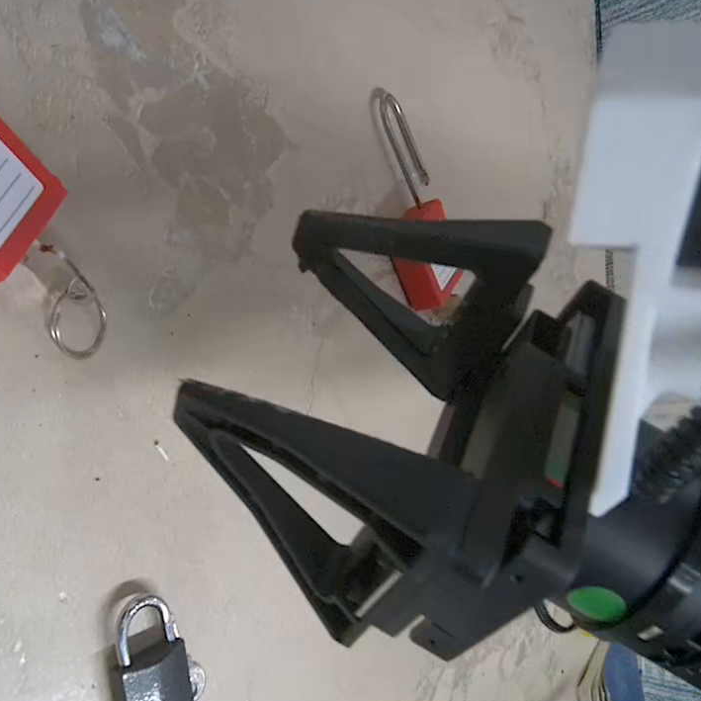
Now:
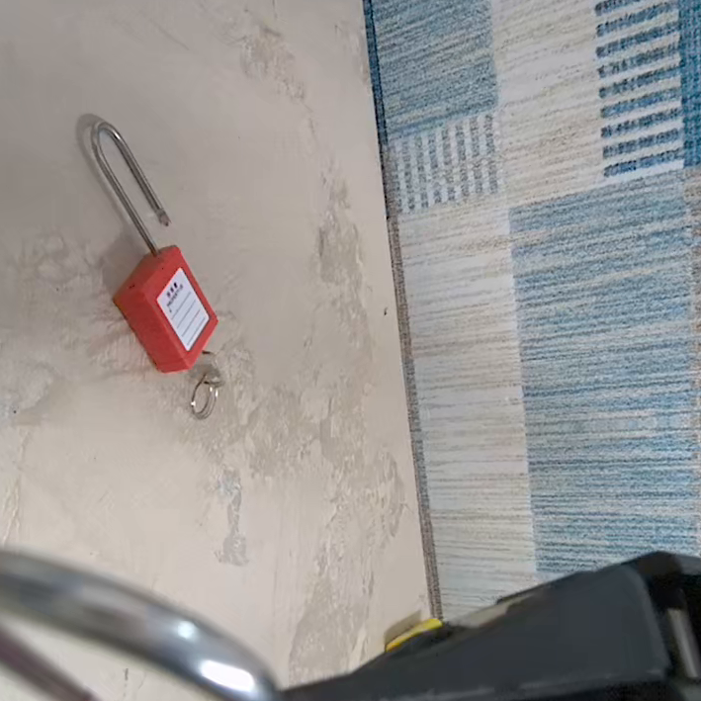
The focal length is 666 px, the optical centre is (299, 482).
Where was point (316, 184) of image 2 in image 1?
[543, 160]
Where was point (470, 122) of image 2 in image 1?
hidden
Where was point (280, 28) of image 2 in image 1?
[522, 15]
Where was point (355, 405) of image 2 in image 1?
hidden
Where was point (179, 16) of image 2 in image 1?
[446, 6]
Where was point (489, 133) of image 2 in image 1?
out of view
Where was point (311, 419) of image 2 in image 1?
hidden
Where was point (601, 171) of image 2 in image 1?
out of view
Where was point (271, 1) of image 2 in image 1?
out of view
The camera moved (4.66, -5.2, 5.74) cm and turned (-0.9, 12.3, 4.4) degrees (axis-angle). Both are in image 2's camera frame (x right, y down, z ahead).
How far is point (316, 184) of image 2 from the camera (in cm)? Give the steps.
Same point in image 1: (543, 160)
Lens distortion: small, but non-square pixels can throw off triangulation
Depth by eye ≈ 51.0 cm
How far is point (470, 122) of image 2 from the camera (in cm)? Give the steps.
Same point in image 1: hidden, so can't triangulate
Depth by eye ≈ 63.2 cm
